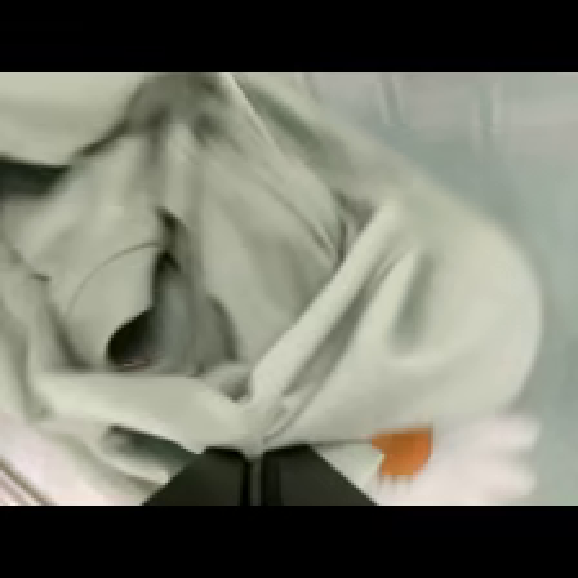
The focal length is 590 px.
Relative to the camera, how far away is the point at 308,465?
153mm

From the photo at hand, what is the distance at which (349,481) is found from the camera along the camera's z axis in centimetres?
14.6

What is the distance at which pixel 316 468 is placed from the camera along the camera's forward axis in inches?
5.96
